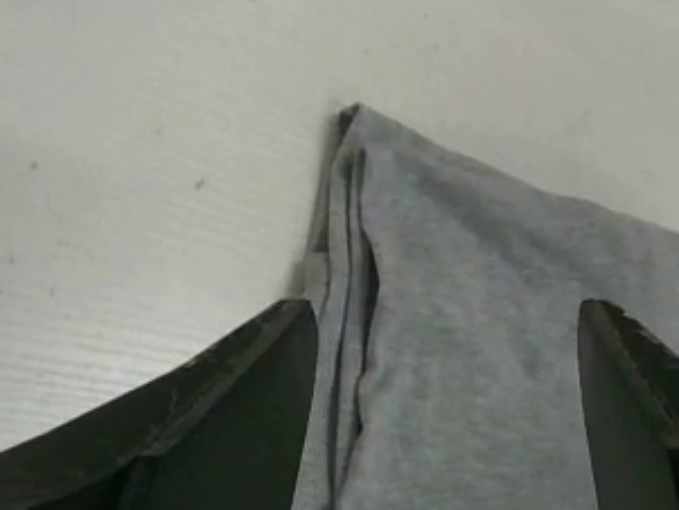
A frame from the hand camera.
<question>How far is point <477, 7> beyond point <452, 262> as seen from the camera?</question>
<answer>About 7.4 cm</answer>
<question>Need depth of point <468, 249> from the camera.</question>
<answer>About 36.1 cm</answer>
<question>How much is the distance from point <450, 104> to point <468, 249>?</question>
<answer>About 7.8 cm</answer>
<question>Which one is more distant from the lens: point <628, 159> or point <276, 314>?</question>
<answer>Point <628, 159></answer>
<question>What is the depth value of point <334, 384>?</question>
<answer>About 33.0 cm</answer>
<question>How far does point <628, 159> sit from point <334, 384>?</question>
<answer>About 22.5 cm</answer>
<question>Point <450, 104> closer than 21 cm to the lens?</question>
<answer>Nope</answer>
